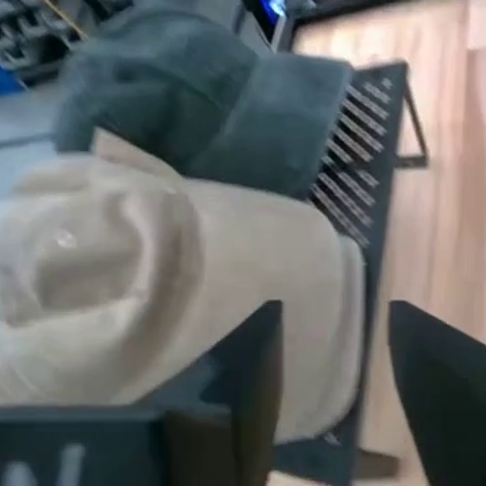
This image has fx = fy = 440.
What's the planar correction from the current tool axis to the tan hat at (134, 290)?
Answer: left: 9.0 cm and down: 3.6 cm
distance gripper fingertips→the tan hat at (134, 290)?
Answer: ~13.5 cm
